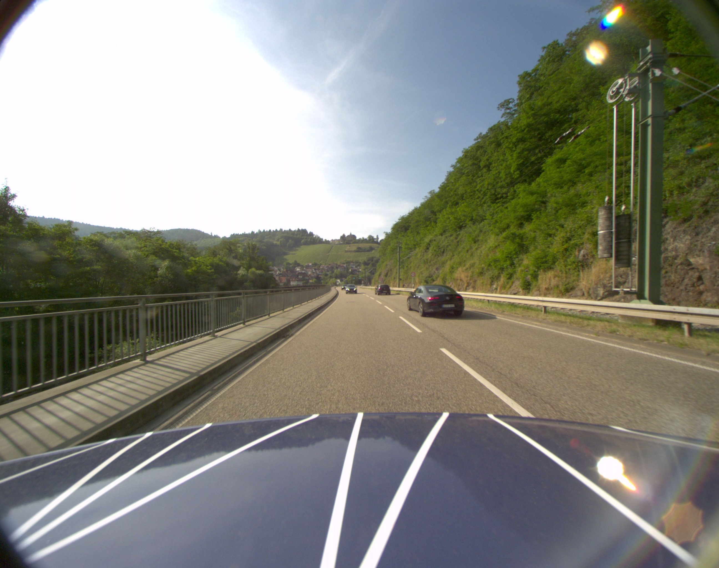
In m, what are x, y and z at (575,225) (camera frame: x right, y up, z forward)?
(15.61, 4.42, 18.39)

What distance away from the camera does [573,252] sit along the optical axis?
1813cm

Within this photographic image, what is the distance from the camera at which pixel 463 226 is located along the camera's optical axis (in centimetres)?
4692

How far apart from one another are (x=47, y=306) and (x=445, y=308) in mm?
32941

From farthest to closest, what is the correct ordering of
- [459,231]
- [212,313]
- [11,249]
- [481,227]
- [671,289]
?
[459,231] → [481,227] → [11,249] → [671,289] → [212,313]

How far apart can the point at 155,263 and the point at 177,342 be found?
120ft

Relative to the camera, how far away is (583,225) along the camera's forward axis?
1780 centimetres

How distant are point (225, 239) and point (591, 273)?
78.4m

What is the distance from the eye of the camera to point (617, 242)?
7580 millimetres

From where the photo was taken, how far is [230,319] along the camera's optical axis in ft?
25.7

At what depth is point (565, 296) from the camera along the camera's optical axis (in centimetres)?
1816

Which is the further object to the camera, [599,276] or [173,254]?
[173,254]

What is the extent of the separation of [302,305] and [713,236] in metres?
21.2

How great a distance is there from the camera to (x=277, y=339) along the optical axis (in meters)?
7.67

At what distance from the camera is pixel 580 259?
1747cm

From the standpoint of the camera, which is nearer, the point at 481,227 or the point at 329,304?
the point at 329,304

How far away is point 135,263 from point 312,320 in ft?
93.4

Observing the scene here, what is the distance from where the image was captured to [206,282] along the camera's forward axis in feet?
159

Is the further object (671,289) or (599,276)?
(599,276)

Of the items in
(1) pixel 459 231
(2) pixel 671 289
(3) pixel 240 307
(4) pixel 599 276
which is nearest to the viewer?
(3) pixel 240 307

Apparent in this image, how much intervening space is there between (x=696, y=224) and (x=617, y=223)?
29.0 feet

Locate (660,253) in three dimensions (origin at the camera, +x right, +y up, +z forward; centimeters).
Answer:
(788, 88, 665)

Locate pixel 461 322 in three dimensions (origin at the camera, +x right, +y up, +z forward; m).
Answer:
(4.10, -1.43, 10.26)
